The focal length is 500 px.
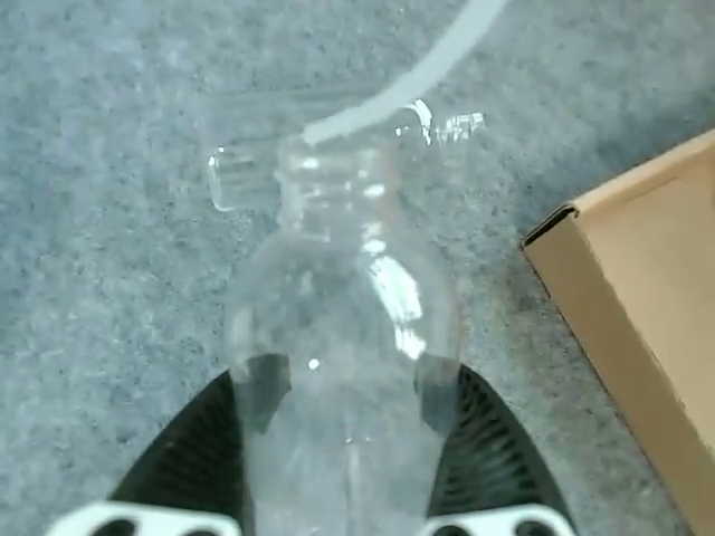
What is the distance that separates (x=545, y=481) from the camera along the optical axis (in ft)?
0.251

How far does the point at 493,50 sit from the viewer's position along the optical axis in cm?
25.0

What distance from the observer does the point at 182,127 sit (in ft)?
0.685

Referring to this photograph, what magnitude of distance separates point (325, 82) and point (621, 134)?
0.480 ft

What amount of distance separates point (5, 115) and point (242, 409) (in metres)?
0.178

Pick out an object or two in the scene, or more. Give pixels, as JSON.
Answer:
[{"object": "clear bottle", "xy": [341, 300]}]

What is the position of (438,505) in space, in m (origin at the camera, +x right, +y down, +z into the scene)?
(0.011, 0.037, 0.078)

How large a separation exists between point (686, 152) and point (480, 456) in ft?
0.566

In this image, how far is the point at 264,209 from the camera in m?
0.199

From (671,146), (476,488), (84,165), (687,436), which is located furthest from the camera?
(671,146)

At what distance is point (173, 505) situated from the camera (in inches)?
2.86

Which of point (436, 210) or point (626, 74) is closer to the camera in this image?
point (436, 210)

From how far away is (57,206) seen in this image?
0.191 meters

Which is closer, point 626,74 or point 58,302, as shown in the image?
point 58,302

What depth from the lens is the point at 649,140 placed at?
9.88 inches

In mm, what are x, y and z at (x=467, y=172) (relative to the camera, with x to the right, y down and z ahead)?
(44, -43, 226)

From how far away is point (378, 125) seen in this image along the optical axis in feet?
0.739

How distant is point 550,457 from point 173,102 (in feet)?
0.685
